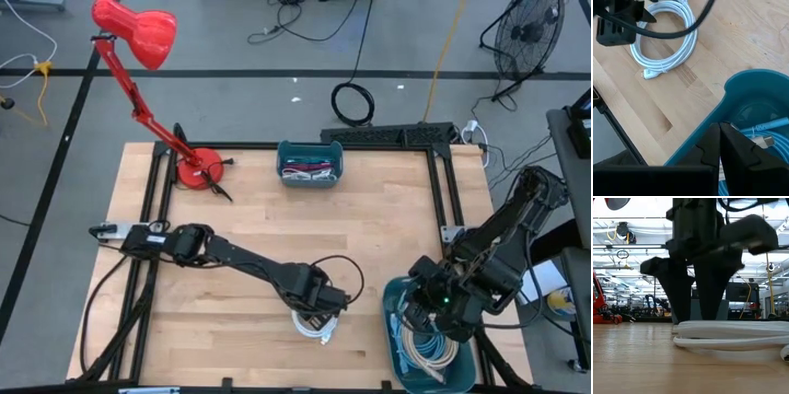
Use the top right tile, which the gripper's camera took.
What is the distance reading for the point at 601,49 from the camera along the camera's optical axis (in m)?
0.398

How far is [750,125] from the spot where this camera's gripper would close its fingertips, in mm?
177

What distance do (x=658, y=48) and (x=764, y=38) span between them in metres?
0.193

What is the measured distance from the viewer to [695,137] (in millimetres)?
219

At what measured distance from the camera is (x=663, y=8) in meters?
0.330

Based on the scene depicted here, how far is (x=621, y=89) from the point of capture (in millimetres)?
372

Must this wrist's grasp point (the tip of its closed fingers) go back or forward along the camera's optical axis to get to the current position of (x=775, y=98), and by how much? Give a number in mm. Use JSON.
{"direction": "forward", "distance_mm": 126}

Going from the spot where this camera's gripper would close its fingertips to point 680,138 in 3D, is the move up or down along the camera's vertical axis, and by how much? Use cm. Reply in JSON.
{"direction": "down", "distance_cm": 5.4}

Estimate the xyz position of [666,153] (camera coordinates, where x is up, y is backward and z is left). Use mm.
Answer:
(-103, -327, 45)

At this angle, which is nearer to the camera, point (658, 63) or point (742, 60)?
point (742, 60)

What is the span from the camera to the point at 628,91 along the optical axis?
36.5 centimetres

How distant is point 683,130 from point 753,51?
0.594ft

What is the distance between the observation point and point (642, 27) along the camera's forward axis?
0.350 m

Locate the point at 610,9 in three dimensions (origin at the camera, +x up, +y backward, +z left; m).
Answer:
(0.114, -0.234, 0.104)

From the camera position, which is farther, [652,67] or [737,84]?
[652,67]

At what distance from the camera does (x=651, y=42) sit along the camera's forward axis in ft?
1.143

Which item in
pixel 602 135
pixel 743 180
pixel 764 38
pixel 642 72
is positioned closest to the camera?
pixel 743 180

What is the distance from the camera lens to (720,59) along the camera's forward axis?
29.5 cm

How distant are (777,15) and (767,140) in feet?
0.629

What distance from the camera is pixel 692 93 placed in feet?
1.024

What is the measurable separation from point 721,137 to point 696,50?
250 millimetres

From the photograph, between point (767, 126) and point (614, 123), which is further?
point (614, 123)

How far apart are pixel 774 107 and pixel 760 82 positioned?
0.084 meters

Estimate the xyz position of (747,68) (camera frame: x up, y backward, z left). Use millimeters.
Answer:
(48, -278, -92)

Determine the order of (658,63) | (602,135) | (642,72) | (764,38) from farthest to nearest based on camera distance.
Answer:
(602,135), (642,72), (658,63), (764,38)

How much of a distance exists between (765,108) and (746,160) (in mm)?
219

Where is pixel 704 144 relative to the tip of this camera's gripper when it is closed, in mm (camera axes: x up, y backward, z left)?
(0, 34, 11)
